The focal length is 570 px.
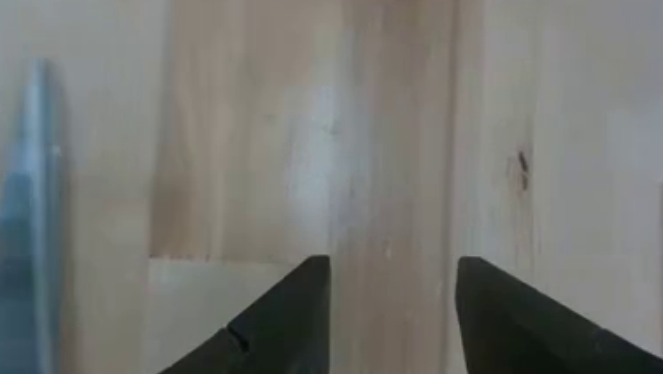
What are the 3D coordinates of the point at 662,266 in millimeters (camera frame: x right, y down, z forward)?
(105, 25, 178)

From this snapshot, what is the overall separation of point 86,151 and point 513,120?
0.114m

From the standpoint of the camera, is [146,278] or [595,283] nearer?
[146,278]

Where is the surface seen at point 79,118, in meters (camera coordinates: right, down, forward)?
(-0.058, -0.016, 0.131)

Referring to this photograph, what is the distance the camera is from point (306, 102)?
14.7cm

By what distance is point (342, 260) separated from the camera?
14.8cm

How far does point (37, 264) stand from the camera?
4.95 inches

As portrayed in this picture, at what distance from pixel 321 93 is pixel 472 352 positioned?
0.257 feet

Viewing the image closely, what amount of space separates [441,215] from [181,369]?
104 millimetres

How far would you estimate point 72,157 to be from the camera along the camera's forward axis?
130 mm

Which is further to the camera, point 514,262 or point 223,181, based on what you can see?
point 514,262

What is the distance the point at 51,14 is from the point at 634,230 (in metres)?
0.173

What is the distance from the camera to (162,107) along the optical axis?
5.37 inches

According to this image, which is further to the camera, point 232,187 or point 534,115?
point 534,115

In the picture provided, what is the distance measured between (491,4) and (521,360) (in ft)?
0.388

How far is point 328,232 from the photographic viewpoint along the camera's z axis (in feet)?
0.482

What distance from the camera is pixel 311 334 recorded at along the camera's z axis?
0.078 m

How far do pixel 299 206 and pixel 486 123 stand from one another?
0.196 ft

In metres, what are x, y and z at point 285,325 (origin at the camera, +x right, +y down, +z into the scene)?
(-0.006, 0.018, 0.076)

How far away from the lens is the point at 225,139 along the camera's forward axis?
0.140m

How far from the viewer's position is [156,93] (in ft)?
0.447
